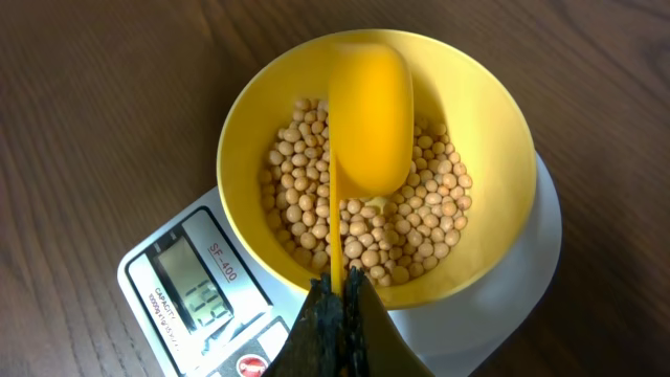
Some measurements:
Prompt: offset fingertips→the pale yellow bowl at pixel column 462, row 97, gripper frame, all three axes
(in mm)
Response: right: 59, up: 44, forward: 86

Prompt: Is the target, the white scale at pixel column 215, row 310, left or right of where the fingers are?
Response: left

Prompt: Tell me the along-axis distance from the gripper's tips to the white scale at pixel column 215, row 310. (in mm)
Response: 55

